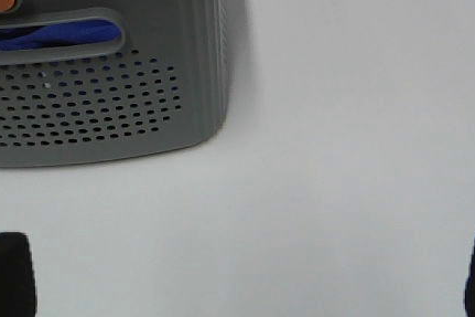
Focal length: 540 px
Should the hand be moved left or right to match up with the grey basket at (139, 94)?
left
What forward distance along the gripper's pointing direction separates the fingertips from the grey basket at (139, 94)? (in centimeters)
26.9
